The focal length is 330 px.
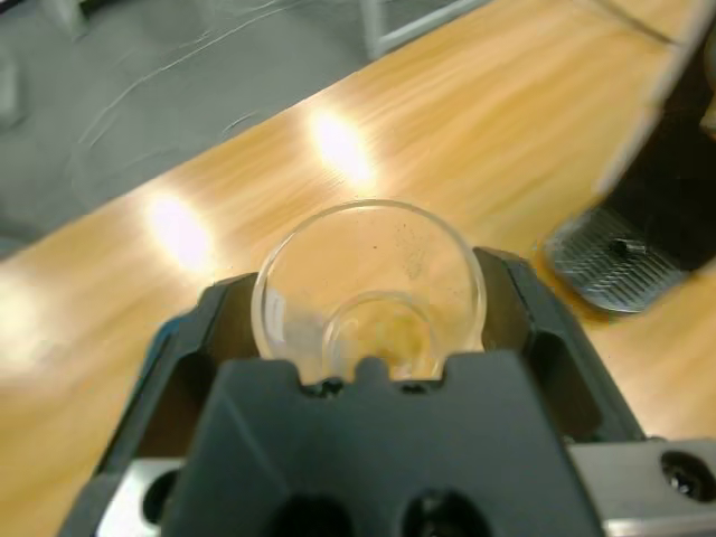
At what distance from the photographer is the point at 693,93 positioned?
6.83 inches

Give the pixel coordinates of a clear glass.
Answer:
(368, 284)

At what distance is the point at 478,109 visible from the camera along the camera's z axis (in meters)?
0.373

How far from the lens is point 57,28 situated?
239.5cm

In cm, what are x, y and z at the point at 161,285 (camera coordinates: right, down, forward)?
(-19.8, -0.4, 32.3)

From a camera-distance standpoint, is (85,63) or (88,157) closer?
(88,157)

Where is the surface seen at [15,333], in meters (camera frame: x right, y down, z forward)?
(-0.349, 0.044, 0.321)

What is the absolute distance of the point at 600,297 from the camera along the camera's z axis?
24.0 centimetres

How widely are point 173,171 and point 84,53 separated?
282.1 centimetres

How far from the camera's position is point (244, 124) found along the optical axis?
5.297ft

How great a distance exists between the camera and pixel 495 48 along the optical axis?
41.4cm

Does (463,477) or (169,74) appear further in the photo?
(169,74)

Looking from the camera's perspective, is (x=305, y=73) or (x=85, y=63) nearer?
(x=305, y=73)

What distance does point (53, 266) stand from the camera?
35.1 cm

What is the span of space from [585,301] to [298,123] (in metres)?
0.357

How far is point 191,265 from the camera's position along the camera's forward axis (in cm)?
32.9

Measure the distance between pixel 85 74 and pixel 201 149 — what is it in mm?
1280

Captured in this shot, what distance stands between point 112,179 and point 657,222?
6.550ft
